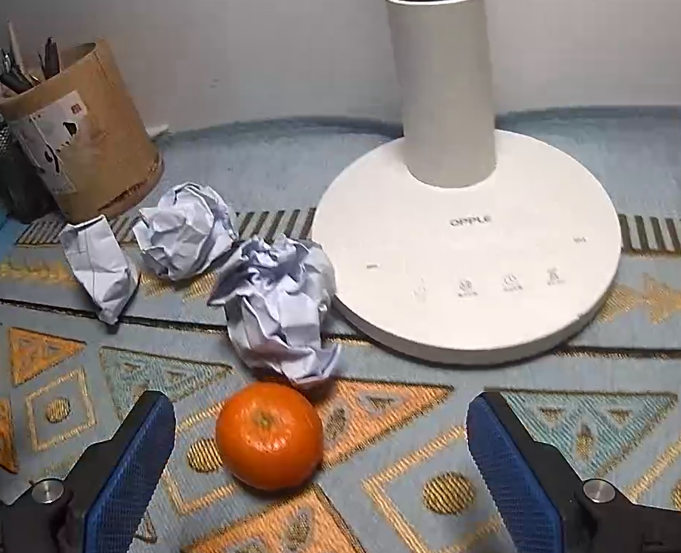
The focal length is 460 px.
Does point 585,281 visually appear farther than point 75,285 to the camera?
No

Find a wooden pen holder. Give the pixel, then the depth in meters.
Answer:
[87, 136], 0.269 meters

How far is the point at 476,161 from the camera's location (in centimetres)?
22.4

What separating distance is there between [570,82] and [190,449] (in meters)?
0.299

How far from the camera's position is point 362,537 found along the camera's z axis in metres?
0.146

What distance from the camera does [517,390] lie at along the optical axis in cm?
17.2

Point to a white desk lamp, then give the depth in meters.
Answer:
(465,233), 0.211 meters

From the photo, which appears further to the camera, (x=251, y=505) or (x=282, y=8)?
(x=282, y=8)

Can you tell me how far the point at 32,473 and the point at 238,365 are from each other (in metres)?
0.130

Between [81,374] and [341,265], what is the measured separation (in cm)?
15.7

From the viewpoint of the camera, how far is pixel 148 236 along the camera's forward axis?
0.236 meters

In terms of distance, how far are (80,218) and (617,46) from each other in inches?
15.61

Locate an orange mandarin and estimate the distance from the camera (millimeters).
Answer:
[269, 436], 149 millimeters

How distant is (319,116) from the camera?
1.031 feet

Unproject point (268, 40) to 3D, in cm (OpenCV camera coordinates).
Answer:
(-4.7, -15.9, 27.6)

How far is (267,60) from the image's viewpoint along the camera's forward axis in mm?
288

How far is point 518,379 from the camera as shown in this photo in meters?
0.175

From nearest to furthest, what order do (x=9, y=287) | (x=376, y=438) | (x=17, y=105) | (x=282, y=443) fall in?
(x=282, y=443) < (x=376, y=438) < (x=17, y=105) < (x=9, y=287)

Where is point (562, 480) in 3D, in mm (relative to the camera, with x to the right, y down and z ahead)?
(44, 40, 76)

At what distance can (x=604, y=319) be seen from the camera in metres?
0.182
